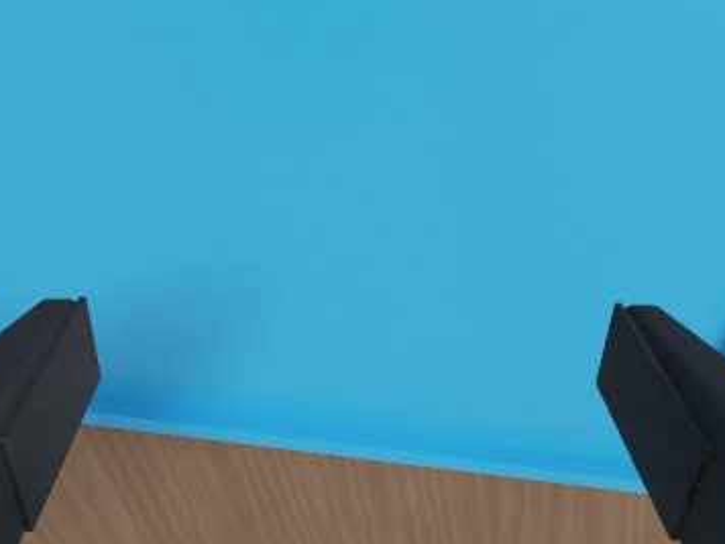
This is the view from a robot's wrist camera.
Input: distance from camera to the tray at (324, 135)? Use millimetres. Roughly is fine.
Output: 188 millimetres
Input: depth from camera for the spot at (241, 186)
Use millimetres. Roughly is fine.
Output: 195 millimetres
Input: what is distance of the spot at (489, 483) to the camera
Use millimetres. Roughly is fine.
Output: 271 millimetres
